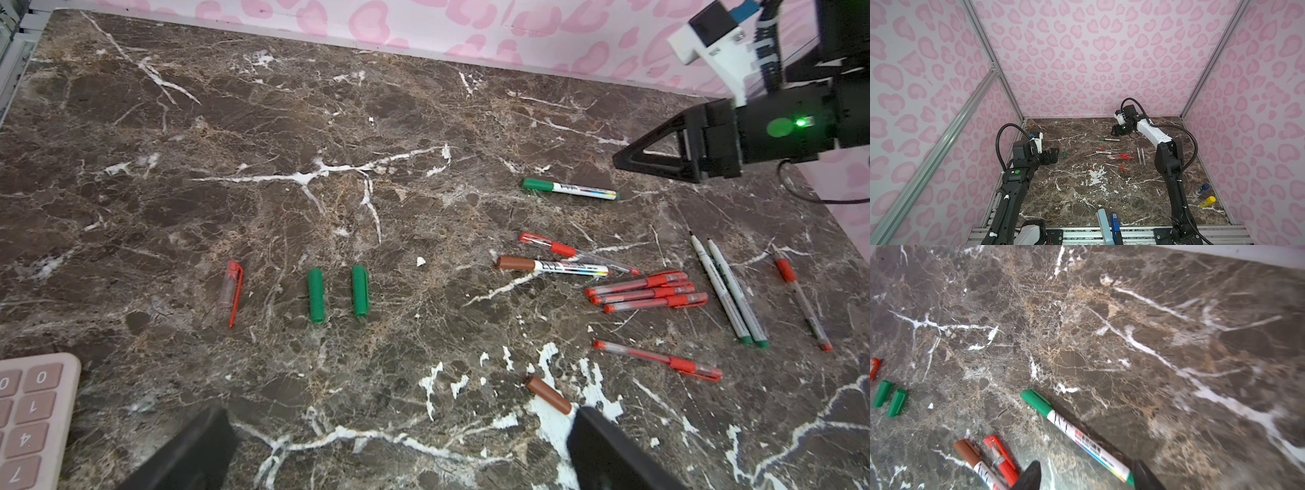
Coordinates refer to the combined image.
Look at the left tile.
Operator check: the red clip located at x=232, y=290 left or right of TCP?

From what I can see, left.

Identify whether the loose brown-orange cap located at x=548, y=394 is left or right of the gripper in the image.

That's right.

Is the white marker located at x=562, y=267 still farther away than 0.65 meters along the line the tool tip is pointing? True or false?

false

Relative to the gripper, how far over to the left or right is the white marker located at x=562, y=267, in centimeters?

It's 18.3 centimeters to the right.

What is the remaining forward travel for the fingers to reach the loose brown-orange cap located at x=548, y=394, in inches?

Estimated 6.2 inches.

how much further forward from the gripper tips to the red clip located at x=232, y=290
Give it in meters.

Roughly 0.179 meters ahead of the tips.

